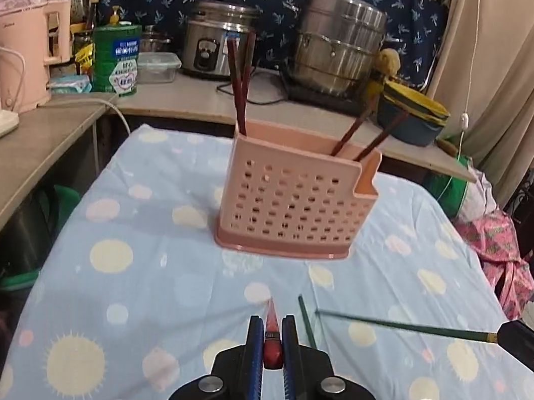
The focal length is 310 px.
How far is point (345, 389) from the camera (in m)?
0.07
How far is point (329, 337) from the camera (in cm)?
32.0
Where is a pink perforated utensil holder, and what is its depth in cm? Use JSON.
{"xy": [297, 206], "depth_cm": 34.7}
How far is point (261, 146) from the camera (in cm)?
29.3
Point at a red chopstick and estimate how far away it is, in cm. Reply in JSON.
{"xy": [272, 345], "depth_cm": 11.3}
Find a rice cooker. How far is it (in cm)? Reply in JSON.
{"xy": [216, 40], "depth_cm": 76.9}
